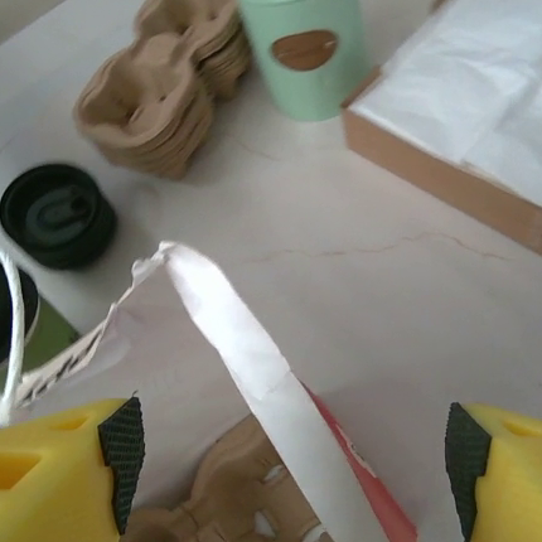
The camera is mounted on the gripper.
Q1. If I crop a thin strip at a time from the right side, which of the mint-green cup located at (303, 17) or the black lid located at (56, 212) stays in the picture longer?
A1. the black lid

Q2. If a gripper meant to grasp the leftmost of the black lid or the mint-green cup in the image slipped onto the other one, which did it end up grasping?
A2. the mint-green cup

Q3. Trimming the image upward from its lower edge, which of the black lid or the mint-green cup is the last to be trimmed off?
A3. the mint-green cup

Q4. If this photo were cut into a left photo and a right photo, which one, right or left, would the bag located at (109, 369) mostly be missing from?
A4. right

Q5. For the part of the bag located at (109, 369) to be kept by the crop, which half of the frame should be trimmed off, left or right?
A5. right

